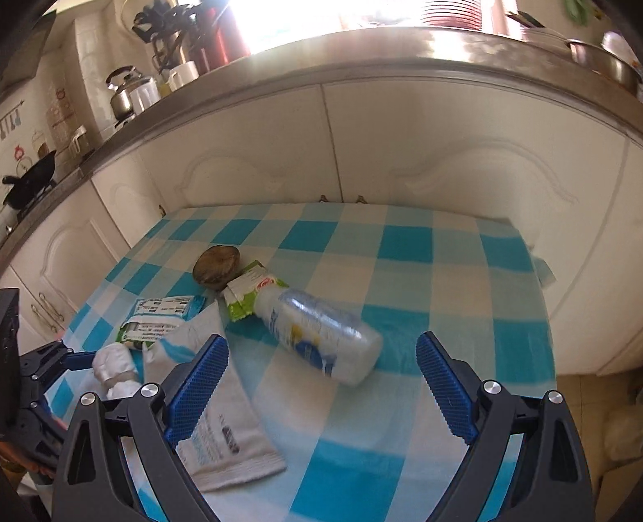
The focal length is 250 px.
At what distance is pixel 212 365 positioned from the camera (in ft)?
0.299

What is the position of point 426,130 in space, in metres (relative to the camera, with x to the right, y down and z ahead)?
(0.113, -0.143, 0.232)

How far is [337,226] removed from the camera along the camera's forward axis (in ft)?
0.969

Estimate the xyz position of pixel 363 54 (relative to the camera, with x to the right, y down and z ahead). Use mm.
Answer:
(39, -197, 178)

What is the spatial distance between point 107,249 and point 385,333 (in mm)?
934

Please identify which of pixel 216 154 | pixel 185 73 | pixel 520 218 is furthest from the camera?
pixel 185 73

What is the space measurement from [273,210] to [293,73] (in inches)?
7.64

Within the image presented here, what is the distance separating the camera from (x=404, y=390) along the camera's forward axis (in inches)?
5.71

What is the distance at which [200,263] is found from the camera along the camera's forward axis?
256 millimetres

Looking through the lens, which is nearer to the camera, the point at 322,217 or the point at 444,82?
the point at 444,82

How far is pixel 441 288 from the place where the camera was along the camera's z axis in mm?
202

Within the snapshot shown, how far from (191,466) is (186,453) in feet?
0.034

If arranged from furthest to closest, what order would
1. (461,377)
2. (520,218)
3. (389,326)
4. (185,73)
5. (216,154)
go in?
(185,73) → (216,154) → (520,218) → (389,326) → (461,377)

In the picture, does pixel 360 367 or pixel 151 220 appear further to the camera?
pixel 151 220

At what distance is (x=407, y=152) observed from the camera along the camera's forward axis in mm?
260

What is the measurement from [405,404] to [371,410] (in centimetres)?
2.3

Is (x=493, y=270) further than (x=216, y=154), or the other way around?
(x=216, y=154)

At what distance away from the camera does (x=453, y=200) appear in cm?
27.7

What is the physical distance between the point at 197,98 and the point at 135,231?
0.580 metres

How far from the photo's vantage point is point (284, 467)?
0.117 meters

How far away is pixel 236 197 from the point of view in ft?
1.307

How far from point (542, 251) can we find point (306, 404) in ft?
1.187

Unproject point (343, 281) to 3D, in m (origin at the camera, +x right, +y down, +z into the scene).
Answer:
(0.020, 0.018, 0.231)
